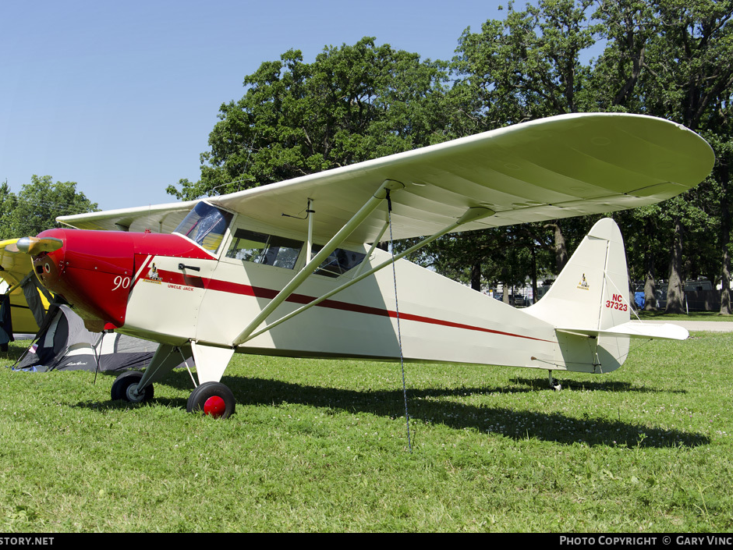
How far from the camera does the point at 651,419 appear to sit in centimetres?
629

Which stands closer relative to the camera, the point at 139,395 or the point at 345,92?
the point at 139,395

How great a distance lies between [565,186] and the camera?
4893 mm

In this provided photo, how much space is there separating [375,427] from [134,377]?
3447mm

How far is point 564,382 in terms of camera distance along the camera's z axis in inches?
359

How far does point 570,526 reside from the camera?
127 inches

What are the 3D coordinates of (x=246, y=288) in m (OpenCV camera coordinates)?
(-1.53, 0.17, 6.64)

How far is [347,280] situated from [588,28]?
24.8m

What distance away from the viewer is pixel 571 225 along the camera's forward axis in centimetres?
2754

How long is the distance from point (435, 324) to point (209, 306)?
3.27 metres

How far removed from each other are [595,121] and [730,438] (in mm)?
3838

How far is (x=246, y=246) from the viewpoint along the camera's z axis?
22.0ft

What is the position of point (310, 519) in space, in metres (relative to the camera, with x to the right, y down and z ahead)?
(-0.34, 1.51, 3.22)

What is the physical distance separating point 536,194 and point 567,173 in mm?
652

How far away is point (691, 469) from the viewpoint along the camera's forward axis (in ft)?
14.1

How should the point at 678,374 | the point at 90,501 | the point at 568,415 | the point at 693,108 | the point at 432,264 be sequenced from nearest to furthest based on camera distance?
the point at 90,501 → the point at 568,415 → the point at 678,374 → the point at 693,108 → the point at 432,264

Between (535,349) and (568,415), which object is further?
(535,349)

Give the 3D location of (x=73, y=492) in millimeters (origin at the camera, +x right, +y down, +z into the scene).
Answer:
(-2004, 1488, 3566)

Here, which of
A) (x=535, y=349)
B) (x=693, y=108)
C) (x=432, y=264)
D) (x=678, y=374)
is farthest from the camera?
(x=432, y=264)

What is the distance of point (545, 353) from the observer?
848 cm

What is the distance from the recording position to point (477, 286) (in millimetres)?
34214

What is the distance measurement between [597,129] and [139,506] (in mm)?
4001

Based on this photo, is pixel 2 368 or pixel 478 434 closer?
pixel 478 434
